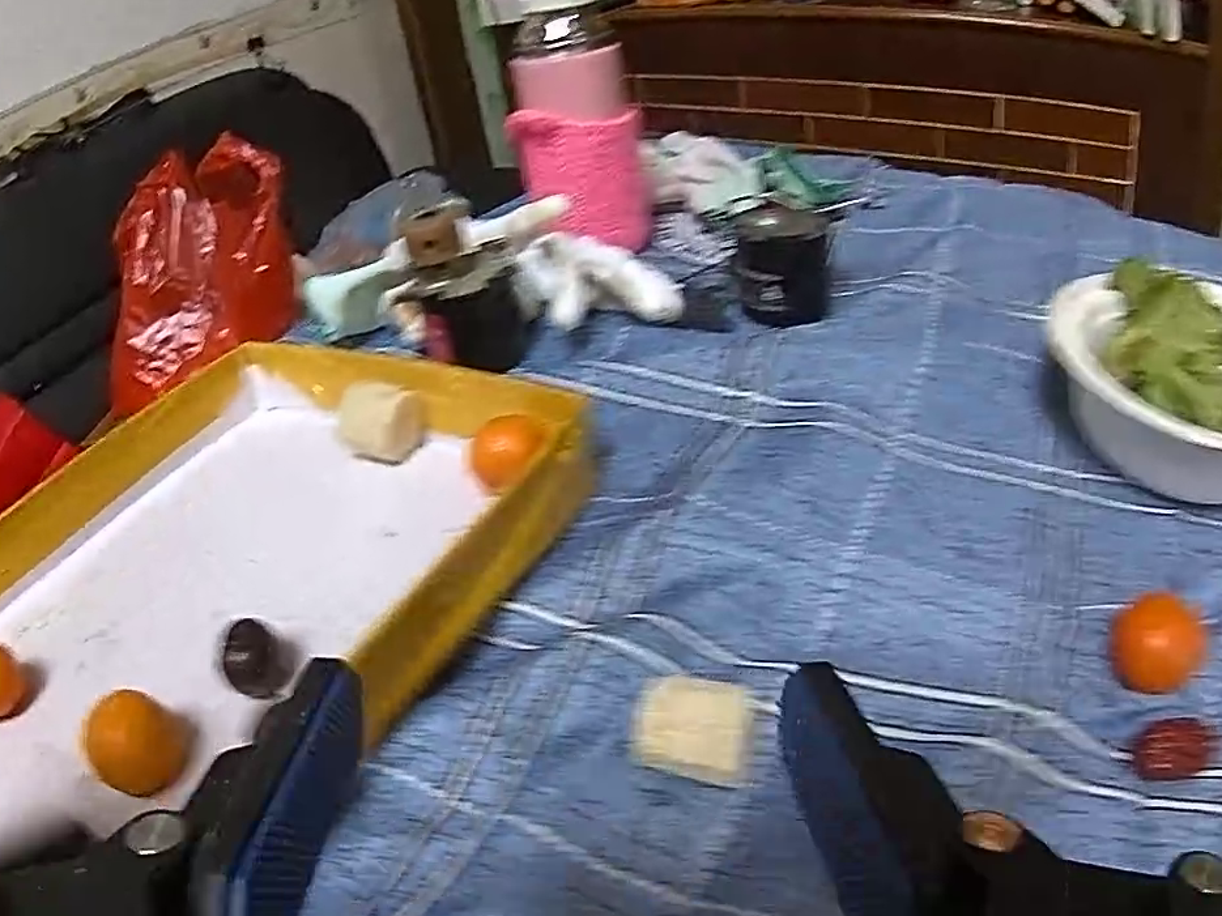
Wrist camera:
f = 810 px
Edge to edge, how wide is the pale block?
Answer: 0.036 m
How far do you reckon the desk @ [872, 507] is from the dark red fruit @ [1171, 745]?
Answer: 0.152 m
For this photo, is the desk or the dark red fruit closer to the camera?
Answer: The dark red fruit
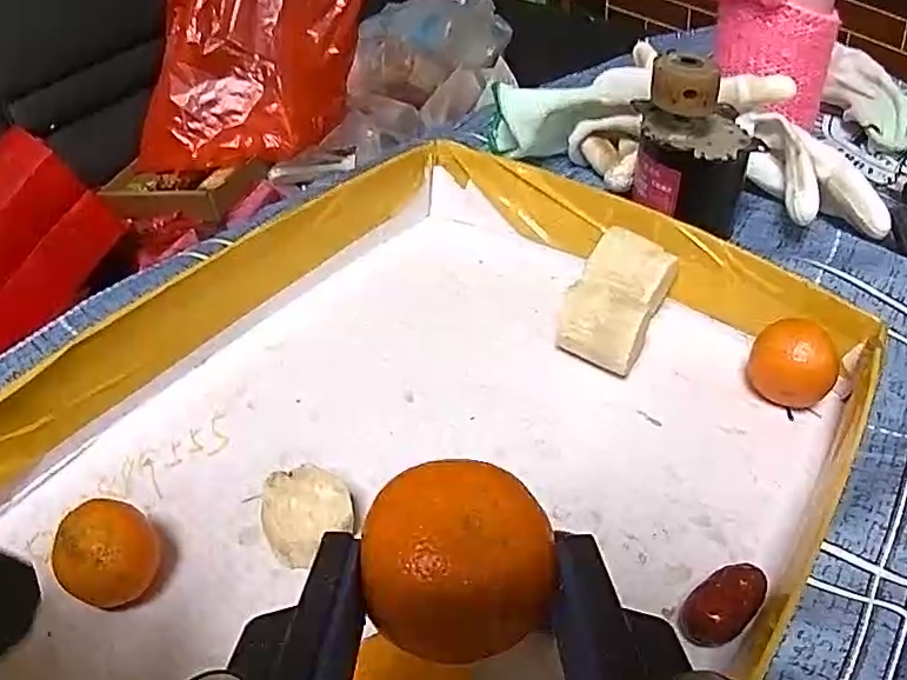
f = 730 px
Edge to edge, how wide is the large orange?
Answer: 0.031 m
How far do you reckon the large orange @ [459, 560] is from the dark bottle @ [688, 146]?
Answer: 0.269 m
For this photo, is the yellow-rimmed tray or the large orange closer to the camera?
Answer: The large orange
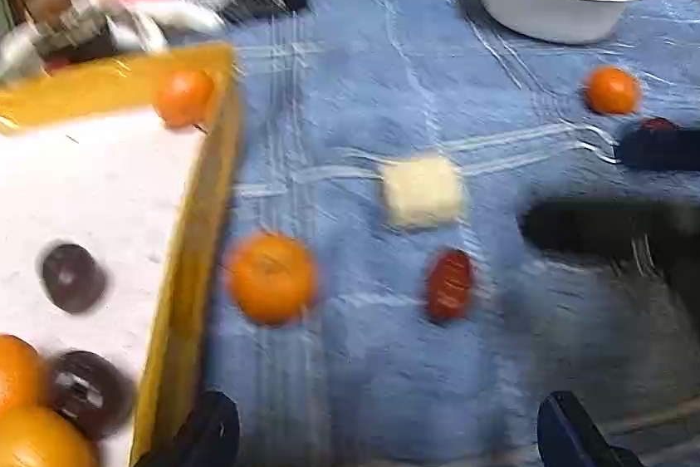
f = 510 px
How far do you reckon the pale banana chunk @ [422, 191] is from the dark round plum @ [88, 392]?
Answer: 0.144 m
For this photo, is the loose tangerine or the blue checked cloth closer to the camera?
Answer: The loose tangerine
